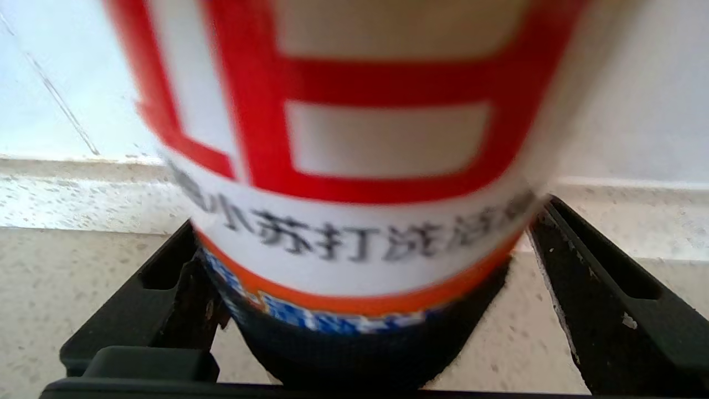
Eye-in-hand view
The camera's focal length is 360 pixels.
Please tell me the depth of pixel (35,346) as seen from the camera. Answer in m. About 0.156 m.
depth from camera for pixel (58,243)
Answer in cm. About 19.3 cm.
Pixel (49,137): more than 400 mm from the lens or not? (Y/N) N.
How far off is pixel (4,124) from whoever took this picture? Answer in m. About 0.170 m.
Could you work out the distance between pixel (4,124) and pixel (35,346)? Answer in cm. About 10.5 cm.
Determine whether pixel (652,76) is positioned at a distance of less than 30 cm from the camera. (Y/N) Y.
